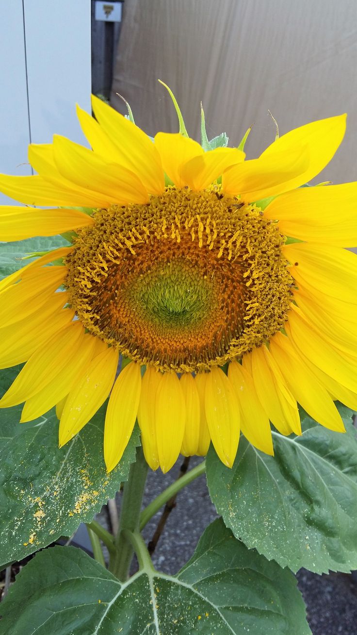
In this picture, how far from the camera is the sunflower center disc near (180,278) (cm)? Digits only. 45.3
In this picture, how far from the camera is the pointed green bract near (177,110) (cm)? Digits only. 39.9
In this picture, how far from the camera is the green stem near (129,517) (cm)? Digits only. 58.7
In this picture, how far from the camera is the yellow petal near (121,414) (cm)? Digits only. 48.4
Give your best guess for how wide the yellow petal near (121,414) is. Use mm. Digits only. 21
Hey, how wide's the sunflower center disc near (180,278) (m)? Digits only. 0.145
